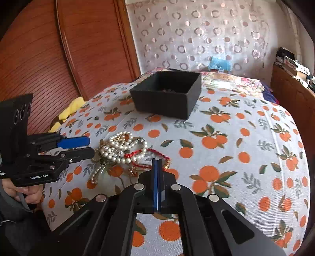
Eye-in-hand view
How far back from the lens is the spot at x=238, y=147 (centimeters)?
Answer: 16.3 cm
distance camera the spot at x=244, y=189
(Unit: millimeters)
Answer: 115 mm
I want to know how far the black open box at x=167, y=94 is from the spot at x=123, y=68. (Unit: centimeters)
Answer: 122.4 cm
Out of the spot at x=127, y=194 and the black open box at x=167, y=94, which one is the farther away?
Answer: The black open box at x=167, y=94
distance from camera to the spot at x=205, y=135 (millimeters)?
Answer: 194 mm
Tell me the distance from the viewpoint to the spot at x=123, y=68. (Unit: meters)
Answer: 1.172 m
